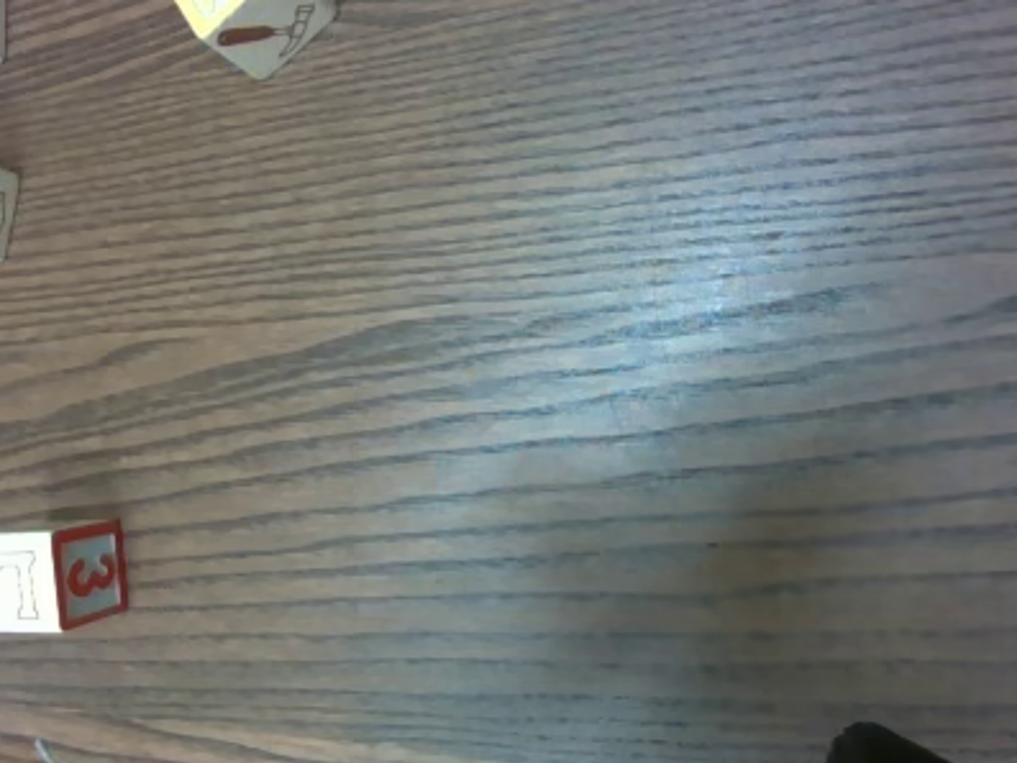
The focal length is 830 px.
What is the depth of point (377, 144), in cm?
22.7
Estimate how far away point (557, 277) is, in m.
0.214
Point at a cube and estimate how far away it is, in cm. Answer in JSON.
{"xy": [52, 574], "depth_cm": 23.4}
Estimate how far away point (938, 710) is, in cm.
19.1
